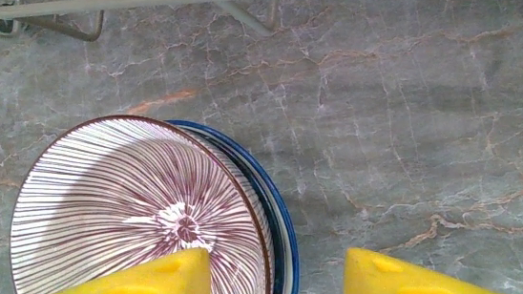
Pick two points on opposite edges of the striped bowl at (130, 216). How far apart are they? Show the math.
Physical size ≈ 11.7 cm
Opposite edges: (20, 192), (299, 267)
Apparent size = √((299 − 20)² + (267 − 192)²) = 289 px
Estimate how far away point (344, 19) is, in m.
0.200
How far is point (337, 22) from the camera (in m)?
0.202
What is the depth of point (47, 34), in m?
0.277
